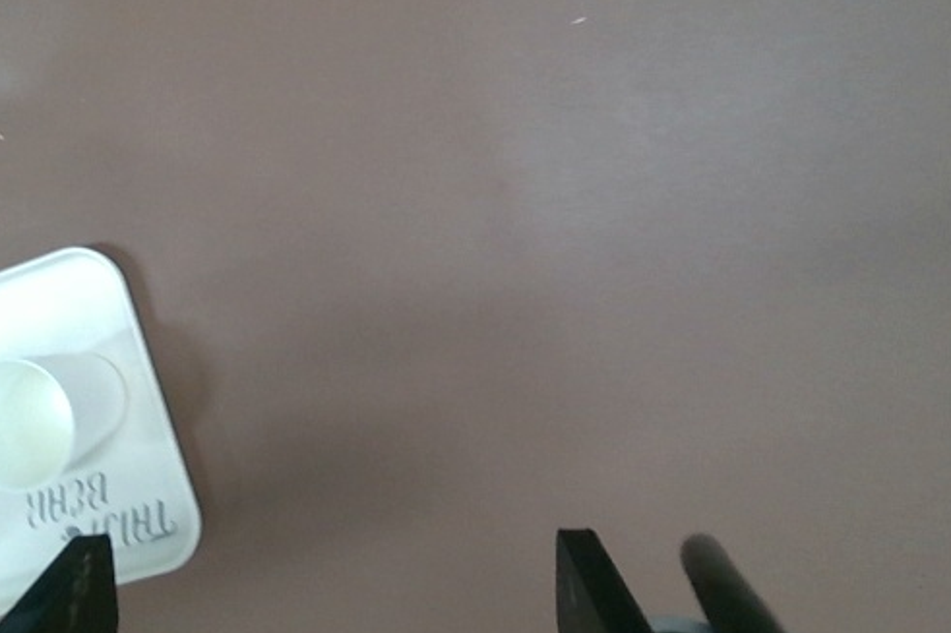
side-to-side offset of the cup seen at [37, 413] from fingertips

Approximately 18.8cm to the left.

At what distance from the camera does the cup seen at [37, 413] appear?

Depth: 43.3cm.

